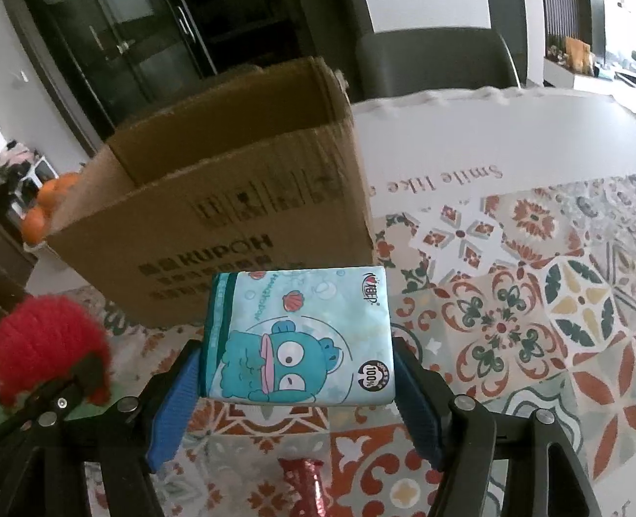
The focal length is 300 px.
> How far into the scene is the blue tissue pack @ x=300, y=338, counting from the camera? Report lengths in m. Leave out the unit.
0.101
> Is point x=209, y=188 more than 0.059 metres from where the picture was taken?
Yes
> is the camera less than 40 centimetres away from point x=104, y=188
Yes
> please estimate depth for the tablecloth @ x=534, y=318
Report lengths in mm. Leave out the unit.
191
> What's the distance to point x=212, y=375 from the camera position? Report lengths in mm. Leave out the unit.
97
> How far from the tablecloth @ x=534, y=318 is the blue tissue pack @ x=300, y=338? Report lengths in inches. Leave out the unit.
7.9
